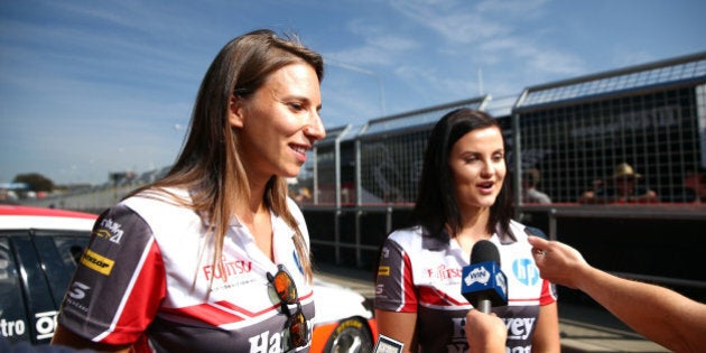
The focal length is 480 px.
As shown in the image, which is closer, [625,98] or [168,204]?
[168,204]

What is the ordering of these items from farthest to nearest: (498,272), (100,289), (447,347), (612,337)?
(612,337)
(447,347)
(498,272)
(100,289)

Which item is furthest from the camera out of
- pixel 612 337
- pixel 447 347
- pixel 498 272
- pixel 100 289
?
pixel 612 337

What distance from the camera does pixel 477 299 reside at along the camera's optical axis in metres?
1.62

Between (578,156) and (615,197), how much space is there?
610 millimetres

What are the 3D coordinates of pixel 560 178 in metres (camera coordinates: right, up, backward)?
(2.54, -0.03, -5.82)

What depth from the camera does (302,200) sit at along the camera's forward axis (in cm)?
1027

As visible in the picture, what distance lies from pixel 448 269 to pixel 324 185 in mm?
7379

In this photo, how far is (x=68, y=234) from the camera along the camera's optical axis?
117 inches

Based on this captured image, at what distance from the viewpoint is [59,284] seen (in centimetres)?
279

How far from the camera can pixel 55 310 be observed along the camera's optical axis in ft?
8.80

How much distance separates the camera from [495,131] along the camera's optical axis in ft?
8.59

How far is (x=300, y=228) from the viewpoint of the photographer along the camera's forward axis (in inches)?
86.0

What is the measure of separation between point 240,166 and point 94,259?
55 centimetres

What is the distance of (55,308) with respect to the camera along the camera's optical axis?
2.68 m

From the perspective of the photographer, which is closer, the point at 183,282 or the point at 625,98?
the point at 183,282

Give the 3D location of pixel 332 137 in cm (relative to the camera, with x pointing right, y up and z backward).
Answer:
(-41, 78, -944)

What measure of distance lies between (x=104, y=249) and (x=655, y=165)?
5.35 m

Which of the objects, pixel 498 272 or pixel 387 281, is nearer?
pixel 498 272

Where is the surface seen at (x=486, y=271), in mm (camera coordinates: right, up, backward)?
(467, -332, -1663)

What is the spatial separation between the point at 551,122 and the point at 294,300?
498cm

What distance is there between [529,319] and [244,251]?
152 centimetres

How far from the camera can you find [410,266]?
7.79ft
